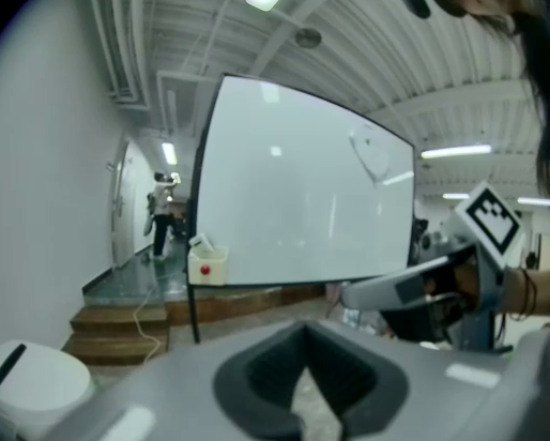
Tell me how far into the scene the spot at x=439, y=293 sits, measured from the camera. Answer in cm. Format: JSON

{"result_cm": 8.3}

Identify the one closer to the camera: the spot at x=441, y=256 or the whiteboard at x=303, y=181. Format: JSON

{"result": "spot at x=441, y=256"}

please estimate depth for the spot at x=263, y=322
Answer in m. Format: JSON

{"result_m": 1.541}

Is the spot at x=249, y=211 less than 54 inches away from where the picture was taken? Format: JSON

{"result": true}

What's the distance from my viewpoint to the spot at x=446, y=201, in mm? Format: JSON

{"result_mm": 3099}

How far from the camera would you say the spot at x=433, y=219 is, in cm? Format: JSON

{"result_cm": 342.4}

